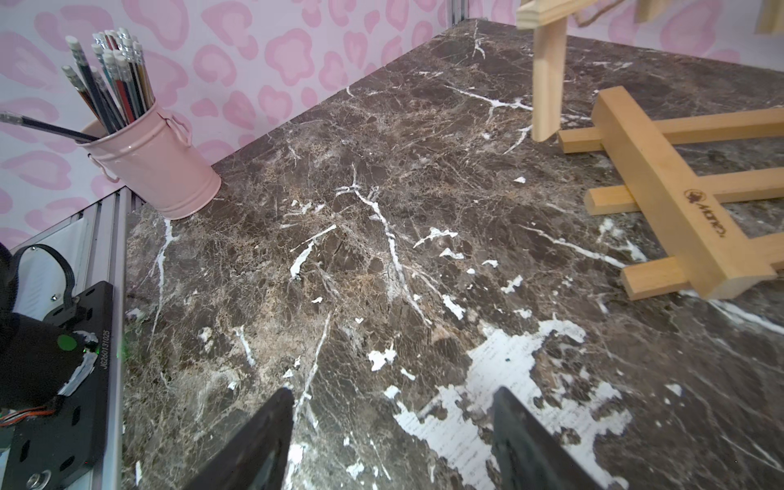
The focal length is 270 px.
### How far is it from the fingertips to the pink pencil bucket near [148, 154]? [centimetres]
Approximately 39cm.

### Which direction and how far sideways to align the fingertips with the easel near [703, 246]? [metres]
About 0.19m to the right.

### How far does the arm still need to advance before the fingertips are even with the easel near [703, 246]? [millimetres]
Close to 85mm.

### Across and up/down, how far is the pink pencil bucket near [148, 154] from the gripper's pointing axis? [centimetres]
The gripper should go 28cm to the left and 4cm up.

